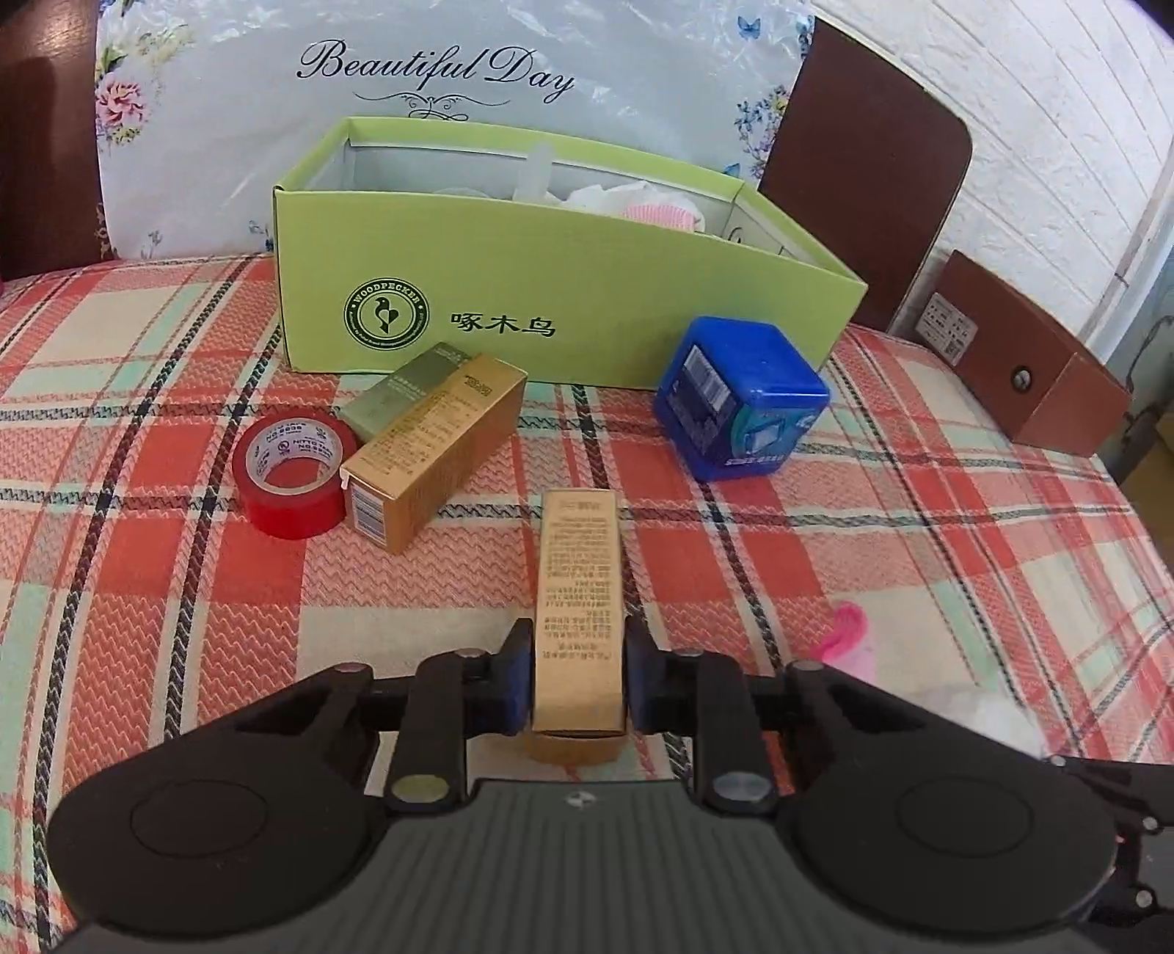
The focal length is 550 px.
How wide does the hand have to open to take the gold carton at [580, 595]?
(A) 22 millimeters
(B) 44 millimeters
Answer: A
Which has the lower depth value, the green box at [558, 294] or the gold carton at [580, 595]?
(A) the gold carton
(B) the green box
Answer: A
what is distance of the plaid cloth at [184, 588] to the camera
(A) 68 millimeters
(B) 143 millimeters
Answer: B
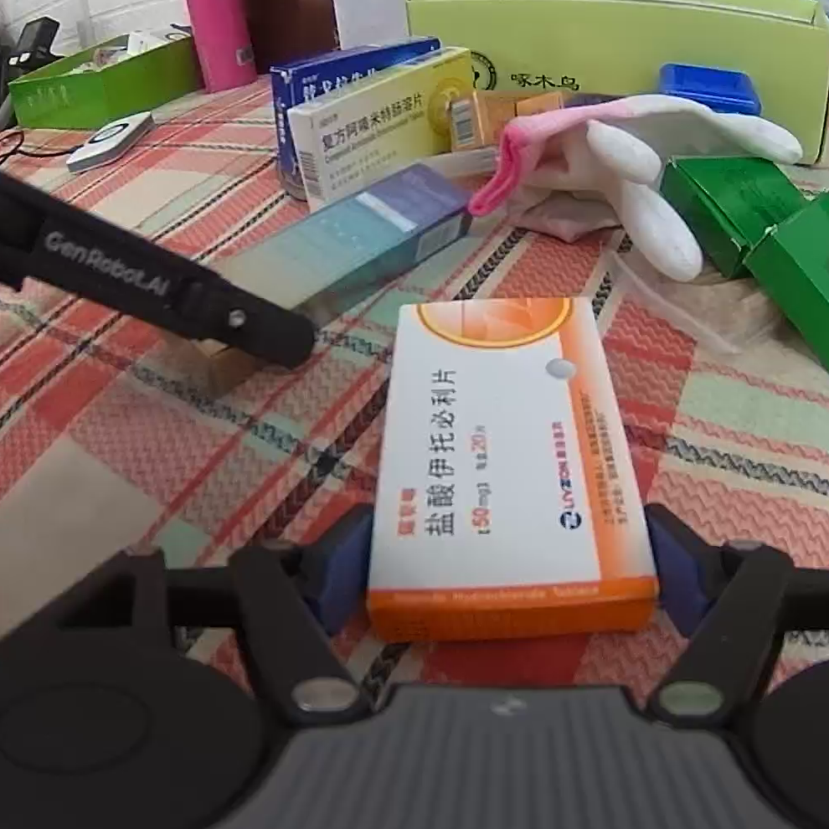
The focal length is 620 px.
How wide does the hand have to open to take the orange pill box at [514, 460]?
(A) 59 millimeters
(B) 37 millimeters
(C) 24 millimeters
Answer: A
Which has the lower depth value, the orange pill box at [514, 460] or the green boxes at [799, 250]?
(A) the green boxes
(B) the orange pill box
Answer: B
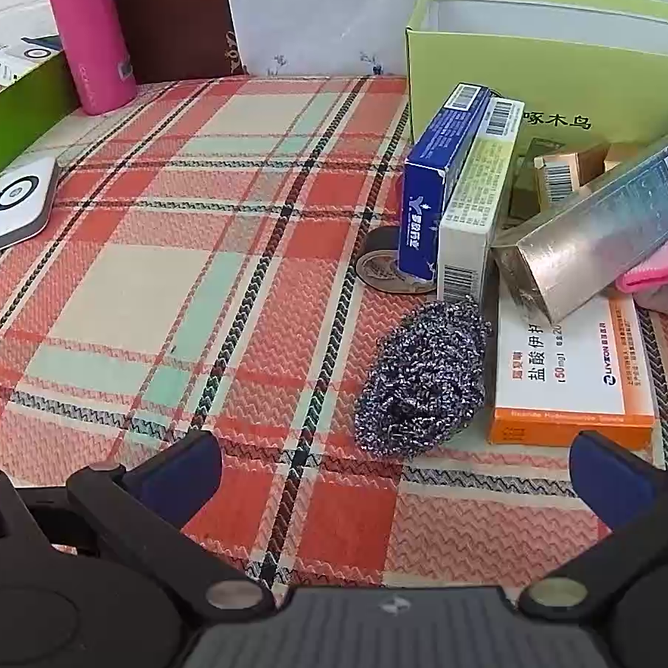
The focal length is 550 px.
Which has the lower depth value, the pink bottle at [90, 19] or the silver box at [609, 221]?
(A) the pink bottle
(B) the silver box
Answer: B
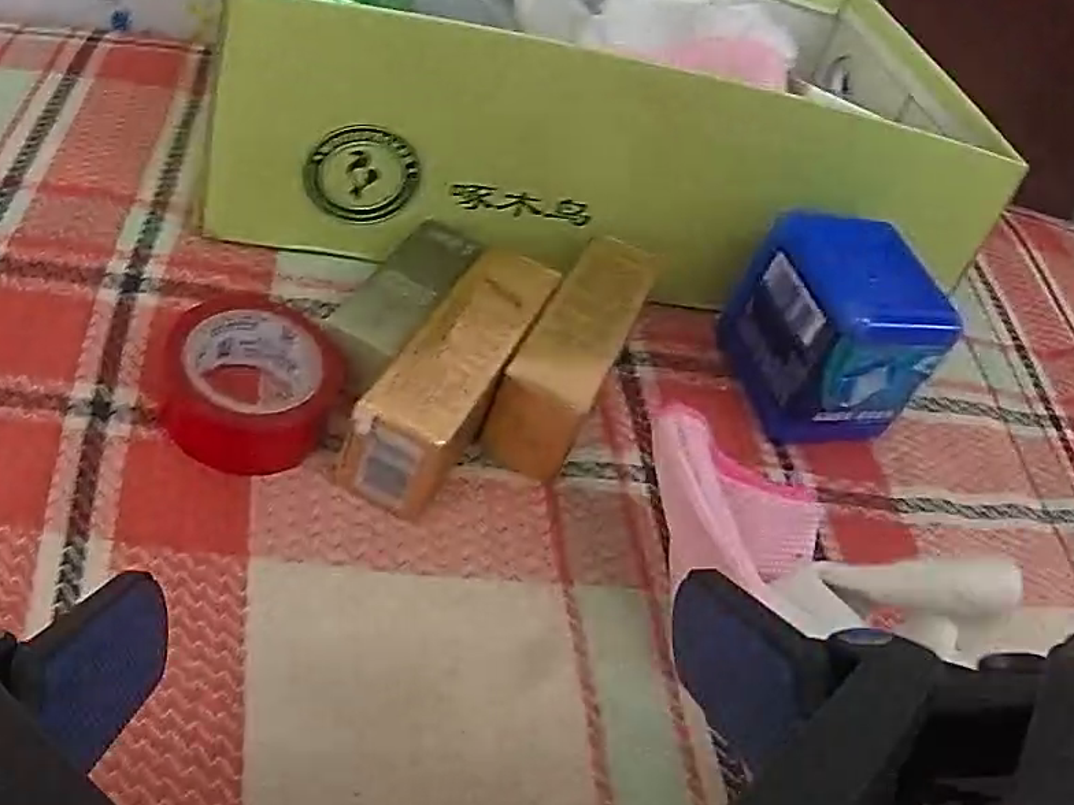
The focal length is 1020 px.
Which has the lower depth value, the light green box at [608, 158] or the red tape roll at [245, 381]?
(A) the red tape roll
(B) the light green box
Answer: A
